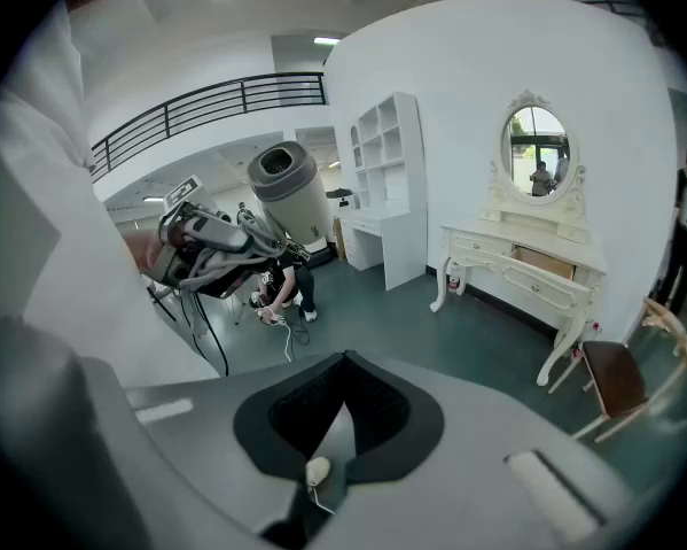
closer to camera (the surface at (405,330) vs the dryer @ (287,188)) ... dryer @ (287,188)
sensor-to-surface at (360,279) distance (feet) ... 7.1
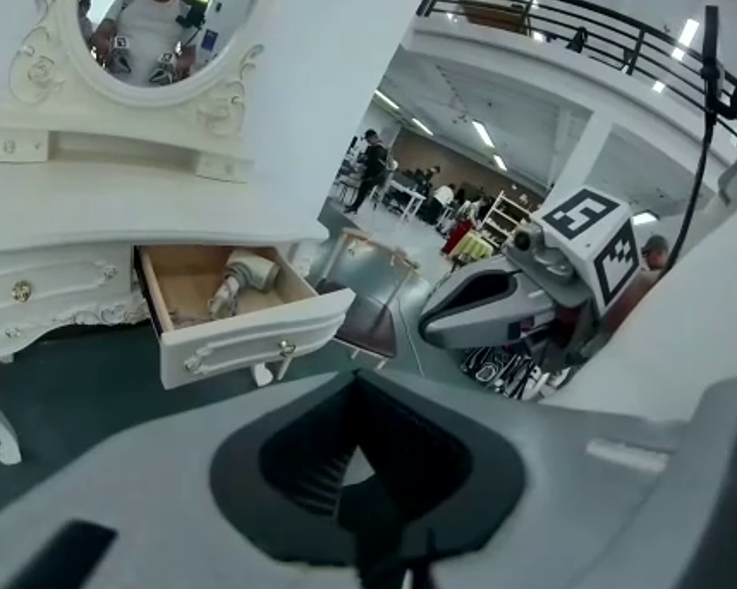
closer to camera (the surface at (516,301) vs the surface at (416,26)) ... surface at (516,301)
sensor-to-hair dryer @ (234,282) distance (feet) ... 1.7
